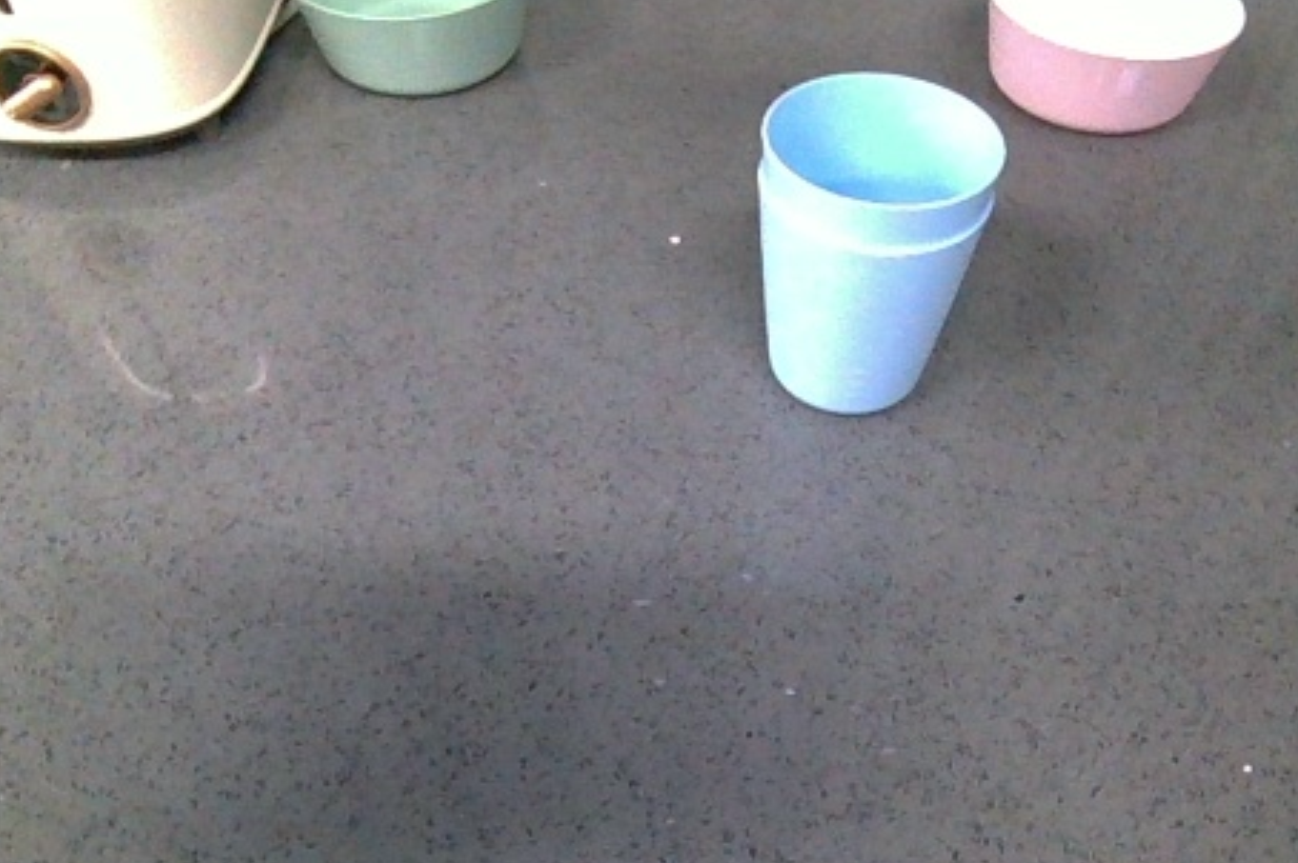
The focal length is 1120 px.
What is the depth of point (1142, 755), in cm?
33.4
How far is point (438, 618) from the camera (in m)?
0.360
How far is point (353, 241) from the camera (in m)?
0.484
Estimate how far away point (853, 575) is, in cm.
37.1
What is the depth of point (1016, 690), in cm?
34.7
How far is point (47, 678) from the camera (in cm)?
34.5
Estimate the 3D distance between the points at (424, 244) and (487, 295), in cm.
4.3
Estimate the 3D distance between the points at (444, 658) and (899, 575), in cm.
15.1
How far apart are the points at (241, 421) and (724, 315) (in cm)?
19.0
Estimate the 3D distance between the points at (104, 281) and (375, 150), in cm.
13.7
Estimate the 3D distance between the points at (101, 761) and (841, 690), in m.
0.222
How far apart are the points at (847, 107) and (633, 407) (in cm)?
12.9
